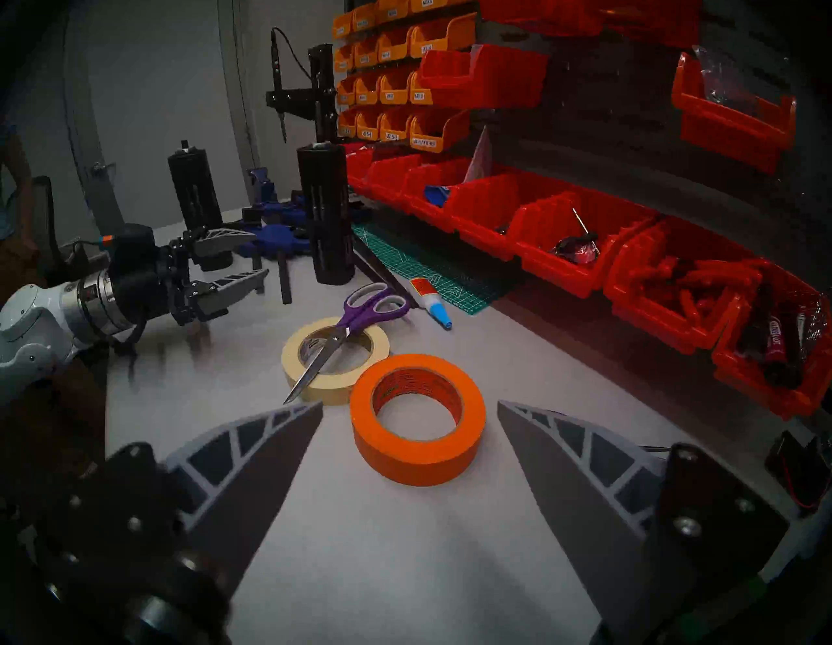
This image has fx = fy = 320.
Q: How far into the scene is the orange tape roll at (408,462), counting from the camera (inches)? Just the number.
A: 8.8
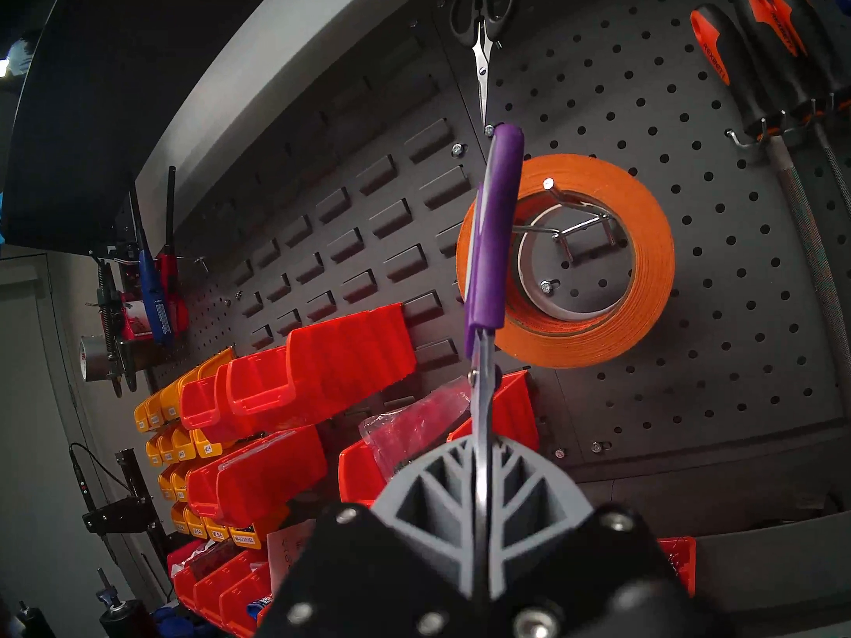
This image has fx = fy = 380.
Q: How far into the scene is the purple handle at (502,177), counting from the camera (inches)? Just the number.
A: 4.9
